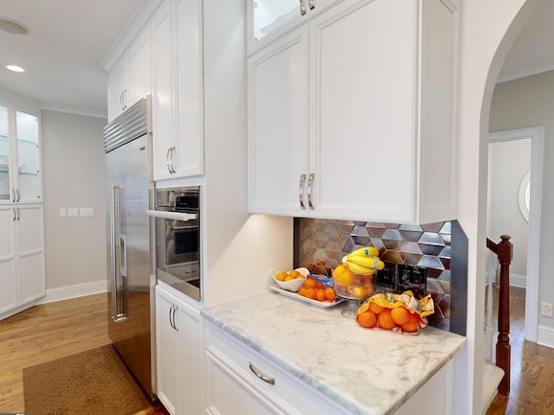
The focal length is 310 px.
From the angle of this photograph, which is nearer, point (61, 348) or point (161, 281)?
point (161, 281)

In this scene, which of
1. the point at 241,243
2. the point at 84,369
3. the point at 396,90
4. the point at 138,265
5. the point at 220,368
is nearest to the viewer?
the point at 396,90

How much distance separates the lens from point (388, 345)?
3.60ft

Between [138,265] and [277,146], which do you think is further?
[138,265]

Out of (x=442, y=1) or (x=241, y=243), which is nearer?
(x=442, y=1)

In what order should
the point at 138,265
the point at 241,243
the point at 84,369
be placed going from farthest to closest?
1. the point at 84,369
2. the point at 138,265
3. the point at 241,243

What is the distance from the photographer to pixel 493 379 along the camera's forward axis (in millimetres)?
1950

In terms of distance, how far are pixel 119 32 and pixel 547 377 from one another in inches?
161

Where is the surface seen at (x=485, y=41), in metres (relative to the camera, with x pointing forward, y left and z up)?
(1.12, -0.75, 0.60)

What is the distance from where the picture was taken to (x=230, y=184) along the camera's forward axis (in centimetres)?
156

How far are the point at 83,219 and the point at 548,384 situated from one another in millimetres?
5180

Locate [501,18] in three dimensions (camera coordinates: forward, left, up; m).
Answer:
(1.07, -0.78, 0.65)

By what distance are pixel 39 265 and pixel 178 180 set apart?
3291mm

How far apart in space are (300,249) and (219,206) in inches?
23.2

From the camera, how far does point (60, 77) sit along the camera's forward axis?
9.61 ft

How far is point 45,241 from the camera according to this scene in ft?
12.8

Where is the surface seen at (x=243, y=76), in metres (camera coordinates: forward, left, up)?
(1.59, 0.18, 0.68)

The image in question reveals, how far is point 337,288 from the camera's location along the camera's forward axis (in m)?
1.38

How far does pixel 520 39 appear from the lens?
93.7 inches

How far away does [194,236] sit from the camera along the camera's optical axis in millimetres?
1567

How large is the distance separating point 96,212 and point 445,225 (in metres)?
4.46

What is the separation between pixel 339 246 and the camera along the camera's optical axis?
164 cm

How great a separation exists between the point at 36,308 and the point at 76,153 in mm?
2036
